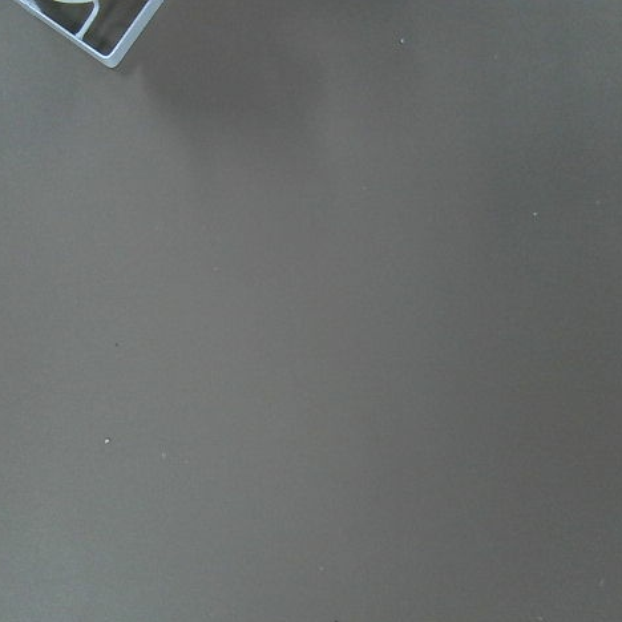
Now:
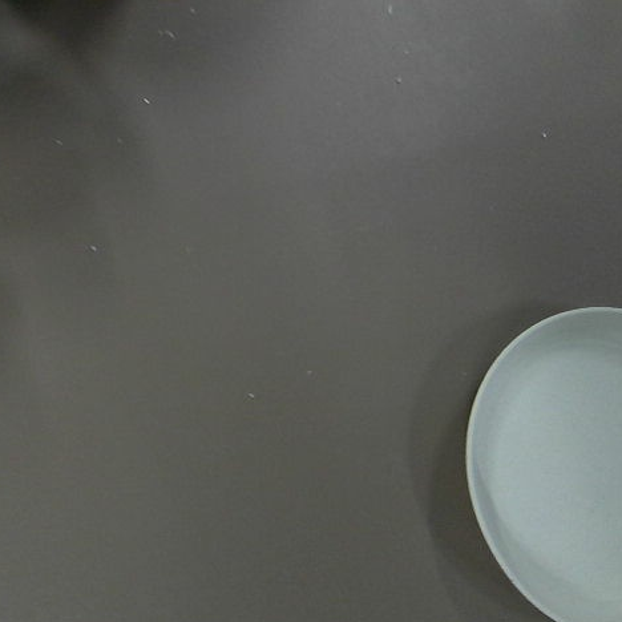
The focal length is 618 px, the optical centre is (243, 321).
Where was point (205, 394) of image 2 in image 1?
[489, 202]
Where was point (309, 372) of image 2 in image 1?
[597, 201]
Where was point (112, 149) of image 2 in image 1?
out of view
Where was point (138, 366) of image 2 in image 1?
[429, 164]
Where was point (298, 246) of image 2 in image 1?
[614, 70]
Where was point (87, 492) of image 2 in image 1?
[362, 271]
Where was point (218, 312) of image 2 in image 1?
[517, 125]
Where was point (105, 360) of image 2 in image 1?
[398, 154]
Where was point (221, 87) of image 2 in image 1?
out of view
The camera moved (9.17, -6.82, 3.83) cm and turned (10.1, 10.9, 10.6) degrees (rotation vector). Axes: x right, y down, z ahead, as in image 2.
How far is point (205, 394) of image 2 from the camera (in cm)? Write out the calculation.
Match in image 1: (489, 202)
Lens distortion: small
Corrected for the turn = (489, 202) rotated by (-10.1, -10.9, -10.6) degrees = (343, 286)
Parallax in x = 343 − 205 = 138 px
Pixels from centre = 343 − 243 = 100 px
Depth = (focal length × move right − pixels from centre × move ahead) / parallax = (618 × 9.17 − 100 × 3.83) / 138 = (5667.06 − 383) / 138 = 5284.06 / 138 = 38.3 cm
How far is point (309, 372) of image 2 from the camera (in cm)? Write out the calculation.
Match in image 1: (597, 201)
Lens distortion: small
Corrected for the turn = (597, 201) rotated by (-10.1, -10.9, -10.6) degrees = (434, 270)
Parallax in x = 434 − 309 = 125 px
Pixels from centre = 434 − 243 = 191 px
Depth = (focal length × move right − pixels from centre × move ahead) / parallax = (618 × 9.17 − 191 × 3.83) / 125 = (5667.06 − 731.53) / 125 = 4935.53 / 125 = 39.5 cm
